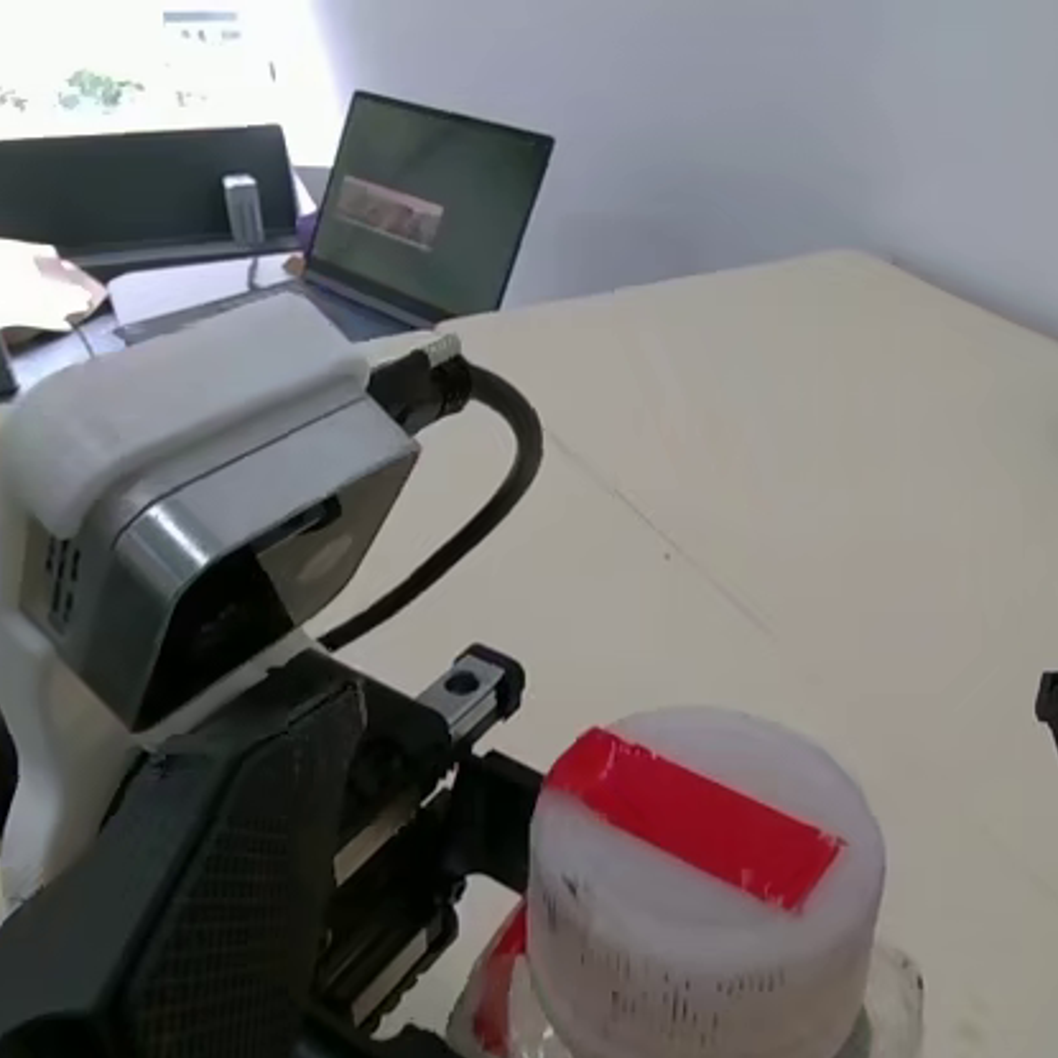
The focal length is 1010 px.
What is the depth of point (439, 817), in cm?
17.7
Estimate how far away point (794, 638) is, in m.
0.45
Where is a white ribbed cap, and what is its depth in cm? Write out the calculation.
Location: (702, 995)
Endpoints: (531, 881), (873, 938)
Size in the image = sqrt((873 - 531)**2 + (938 - 881)**2) = 347 px
Real size ~ 3.7 cm
Distance from the camera = focal length * real size / size in the image = 1010 * 3.7 / 347 = 10.8 cm
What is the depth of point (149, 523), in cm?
10.9
